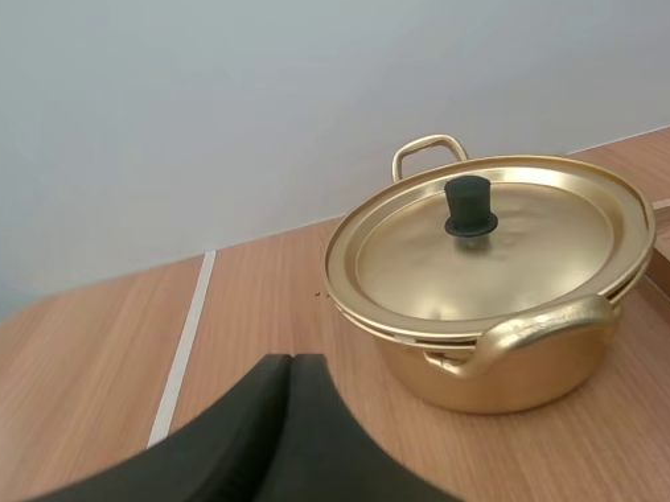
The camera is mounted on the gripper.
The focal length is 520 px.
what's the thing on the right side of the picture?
it's a shiny gold cooking pot with a lid and two handles.
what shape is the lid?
round
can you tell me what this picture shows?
a gold-coloured pot with its lid on sits on a wooden surface by a pale wall, with a dark gripper poking in at the bottom.
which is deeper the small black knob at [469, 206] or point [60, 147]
point [60, 147]
